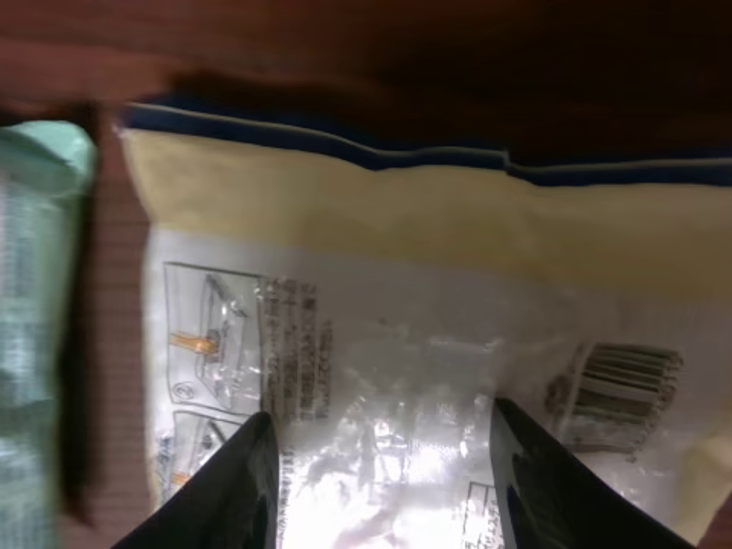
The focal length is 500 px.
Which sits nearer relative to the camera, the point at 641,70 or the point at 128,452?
the point at 641,70

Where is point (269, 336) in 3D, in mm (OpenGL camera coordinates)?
(-20, -13, -103)

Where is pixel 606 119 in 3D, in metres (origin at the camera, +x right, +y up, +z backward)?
(0.055, 0.035, -0.112)

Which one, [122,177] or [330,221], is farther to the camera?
[122,177]

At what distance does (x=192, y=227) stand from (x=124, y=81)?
0.044 m

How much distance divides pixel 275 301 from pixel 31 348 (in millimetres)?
62

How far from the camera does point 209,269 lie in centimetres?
10.2

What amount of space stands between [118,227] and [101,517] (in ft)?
0.286

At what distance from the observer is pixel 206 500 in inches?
2.56

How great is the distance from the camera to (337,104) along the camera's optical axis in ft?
0.377

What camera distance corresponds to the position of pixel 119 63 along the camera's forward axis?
0.116m

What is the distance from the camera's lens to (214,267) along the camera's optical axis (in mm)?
102

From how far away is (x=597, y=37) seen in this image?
0.354 feet

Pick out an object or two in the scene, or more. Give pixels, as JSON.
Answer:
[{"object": "barcode", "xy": [633, 378]}, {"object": "bag", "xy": [468, 243]}]

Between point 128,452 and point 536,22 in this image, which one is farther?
point 128,452

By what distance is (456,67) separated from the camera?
0.366 feet

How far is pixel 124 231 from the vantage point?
0.409ft

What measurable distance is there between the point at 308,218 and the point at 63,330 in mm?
80
